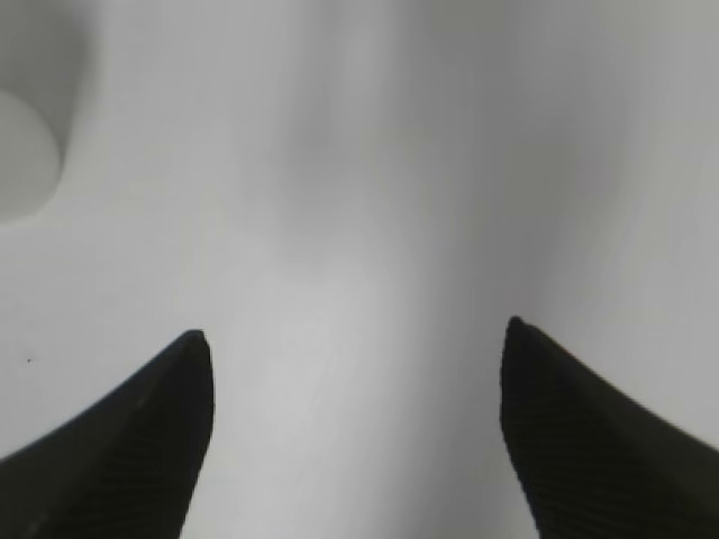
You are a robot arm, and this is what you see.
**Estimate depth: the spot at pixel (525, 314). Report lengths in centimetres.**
22.5 centimetres

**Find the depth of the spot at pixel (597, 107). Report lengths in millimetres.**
216 millimetres

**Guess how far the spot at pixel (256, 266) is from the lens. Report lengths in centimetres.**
22.5 centimetres

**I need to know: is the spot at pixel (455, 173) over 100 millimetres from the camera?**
Yes

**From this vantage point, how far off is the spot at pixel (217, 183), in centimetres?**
22.1 centimetres

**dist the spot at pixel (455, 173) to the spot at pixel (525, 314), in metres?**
0.064 metres

